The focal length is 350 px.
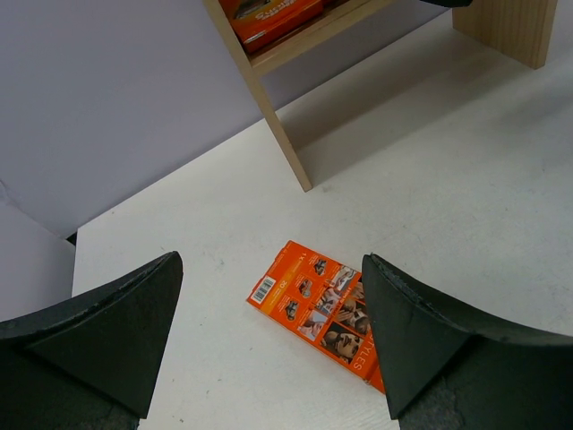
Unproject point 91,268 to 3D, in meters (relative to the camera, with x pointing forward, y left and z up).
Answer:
(0.642, 0.354, -0.090)

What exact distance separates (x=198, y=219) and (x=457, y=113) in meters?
0.445

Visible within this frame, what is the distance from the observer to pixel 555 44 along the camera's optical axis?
52.7 centimetres

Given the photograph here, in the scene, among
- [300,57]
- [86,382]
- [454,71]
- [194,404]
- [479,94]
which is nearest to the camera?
[86,382]

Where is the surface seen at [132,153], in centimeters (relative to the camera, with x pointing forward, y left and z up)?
(67.0, 29.2, 12.5)

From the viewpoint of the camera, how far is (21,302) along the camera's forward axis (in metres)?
0.574

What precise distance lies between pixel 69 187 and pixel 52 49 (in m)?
0.256

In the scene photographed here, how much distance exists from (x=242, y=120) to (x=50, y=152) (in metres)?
0.350

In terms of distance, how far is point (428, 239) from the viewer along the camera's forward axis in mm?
423

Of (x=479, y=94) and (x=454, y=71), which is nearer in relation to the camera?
(x=479, y=94)

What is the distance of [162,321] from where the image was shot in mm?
125

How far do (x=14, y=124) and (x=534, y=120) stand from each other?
0.781 metres

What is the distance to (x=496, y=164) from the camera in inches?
17.60

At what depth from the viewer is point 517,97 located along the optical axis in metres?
0.496

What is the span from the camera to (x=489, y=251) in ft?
1.269

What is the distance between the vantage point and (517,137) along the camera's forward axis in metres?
0.458

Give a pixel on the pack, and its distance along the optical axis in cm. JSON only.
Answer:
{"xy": [312, 300], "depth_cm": 40.8}

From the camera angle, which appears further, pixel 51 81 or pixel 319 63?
pixel 319 63
